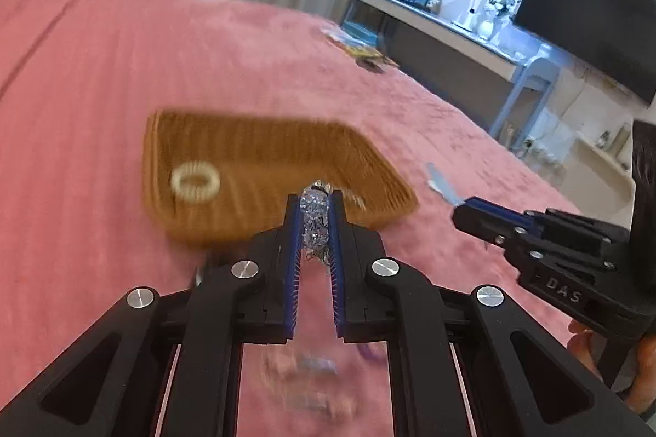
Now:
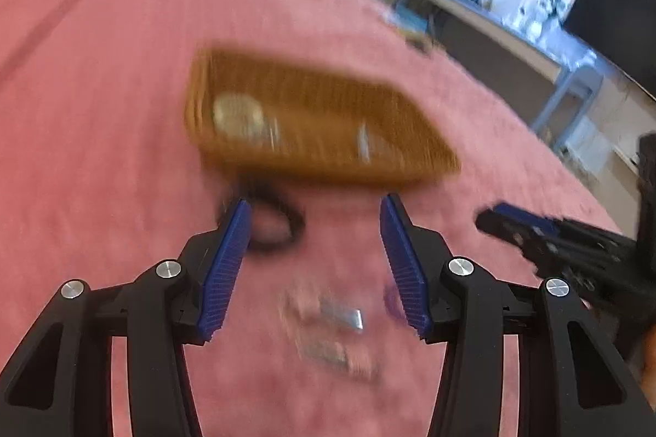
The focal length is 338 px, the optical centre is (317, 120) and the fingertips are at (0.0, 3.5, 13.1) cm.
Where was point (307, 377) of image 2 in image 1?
[294, 426]
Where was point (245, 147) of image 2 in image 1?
[204, 216]
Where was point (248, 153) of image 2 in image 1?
[208, 222]
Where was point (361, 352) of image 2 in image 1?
[341, 397]
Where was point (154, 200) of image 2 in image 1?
[127, 280]
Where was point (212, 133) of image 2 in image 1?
[172, 207]
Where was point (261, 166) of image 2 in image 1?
[222, 235]
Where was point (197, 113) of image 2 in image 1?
[154, 188]
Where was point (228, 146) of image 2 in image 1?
[188, 218]
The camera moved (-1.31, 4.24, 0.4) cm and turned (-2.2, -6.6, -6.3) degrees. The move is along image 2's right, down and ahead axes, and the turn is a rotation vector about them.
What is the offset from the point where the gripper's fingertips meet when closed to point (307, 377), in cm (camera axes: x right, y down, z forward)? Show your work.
In image 1: (294, 426)
Lens distortion: too large to triangulate
Depth: about 17.2 cm
Right of the camera: about -0.6 cm
Down from the camera: about 16.7 cm
From the fingertips = (right, down, depth) - fingertips = (-0.6, 16.7, 17.2) - (0.0, 3.5, 13.1) = (-0.6, 13.2, 4.1) cm
Between the fingers? no
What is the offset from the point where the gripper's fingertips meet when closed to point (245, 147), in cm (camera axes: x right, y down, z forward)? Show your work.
In image 1: (204, 216)
Lens distortion: too large to triangulate
Depth: about 25.3 cm
Right of the camera = (x - centre x) * depth / focal length = (245 - 317) * 25.3 / 338 = -5.4 cm
Down from the camera = (y - centre y) * depth / focal length = (147 - 120) * 25.3 / 338 = 2.0 cm
From the fingertips = (right, down, depth) - fingertips = (-5.4, 2.0, 25.3) - (0.0, 3.5, 13.1) = (-5.4, -1.5, 12.2) cm
Between the fingers? no
